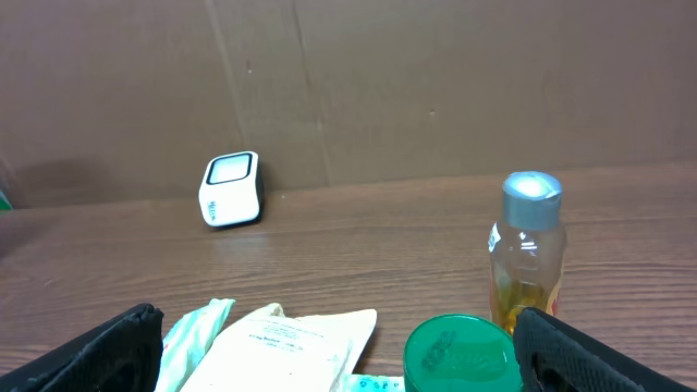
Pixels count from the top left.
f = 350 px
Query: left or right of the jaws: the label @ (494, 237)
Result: Right.
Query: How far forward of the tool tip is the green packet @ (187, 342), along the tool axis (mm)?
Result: Around 147 mm.
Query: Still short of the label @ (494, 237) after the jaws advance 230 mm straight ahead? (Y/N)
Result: N.
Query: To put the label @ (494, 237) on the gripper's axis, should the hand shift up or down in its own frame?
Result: Down.
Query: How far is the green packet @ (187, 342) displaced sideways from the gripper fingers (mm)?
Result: Left: 136 mm.
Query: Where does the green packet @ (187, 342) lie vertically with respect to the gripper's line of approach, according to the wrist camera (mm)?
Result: Down: 168 mm.
